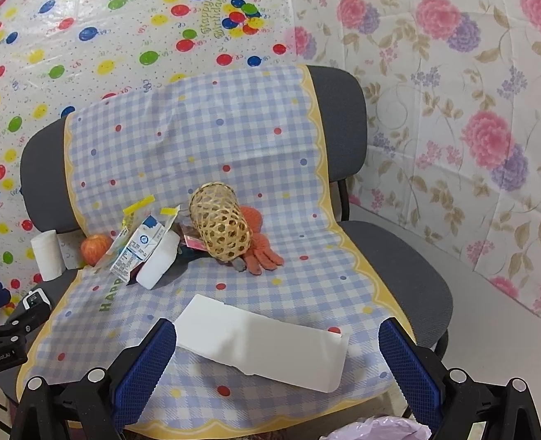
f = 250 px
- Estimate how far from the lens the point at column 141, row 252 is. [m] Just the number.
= 0.369
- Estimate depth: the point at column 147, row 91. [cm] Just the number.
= 44.6
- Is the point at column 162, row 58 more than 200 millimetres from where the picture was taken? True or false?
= True.
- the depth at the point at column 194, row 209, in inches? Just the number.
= 17.0
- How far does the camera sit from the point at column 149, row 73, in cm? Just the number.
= 56.4
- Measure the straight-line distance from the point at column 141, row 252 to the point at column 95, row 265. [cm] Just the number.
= 20.2
